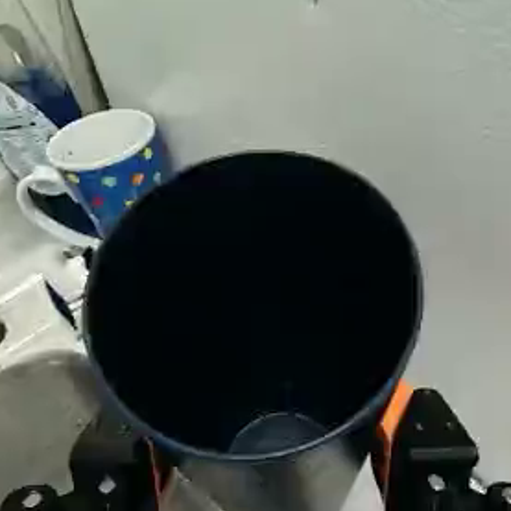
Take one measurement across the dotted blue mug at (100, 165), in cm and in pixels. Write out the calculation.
Actual size ≈ 14.1 cm
Edge pixels: (37, 225), (150, 119)
Size in pixels = √((150 - 37)² + (225 - 119)²) = 155 px
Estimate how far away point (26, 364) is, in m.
0.40
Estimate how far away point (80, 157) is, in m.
0.35
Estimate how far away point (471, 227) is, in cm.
19.1
